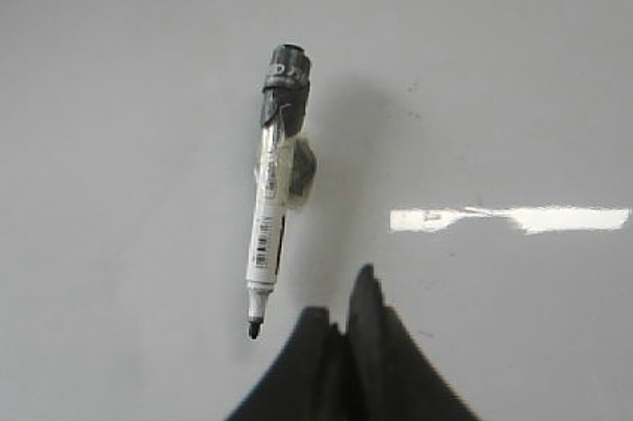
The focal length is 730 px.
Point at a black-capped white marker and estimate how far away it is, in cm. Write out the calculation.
Pixel: (273, 203)
Endpoints: (258, 334), (291, 44)
Size in pixels = √((291 - 258)² + (334 - 44)²) = 292 px
True size ≈ 13.7 cm
Distance from the camera = focal length · true size / size in pixels = 730 · 13.7 / 292 = 34.2 cm
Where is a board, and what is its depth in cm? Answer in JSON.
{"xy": [589, 46], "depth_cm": 37.5}
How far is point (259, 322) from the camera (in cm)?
34.4
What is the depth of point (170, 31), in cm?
37.3
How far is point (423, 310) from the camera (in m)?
0.361
